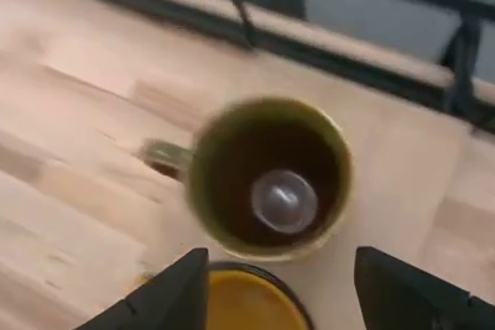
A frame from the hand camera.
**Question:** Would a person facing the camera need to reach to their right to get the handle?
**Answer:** Yes

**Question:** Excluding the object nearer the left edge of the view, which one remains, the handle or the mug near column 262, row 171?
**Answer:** The mug

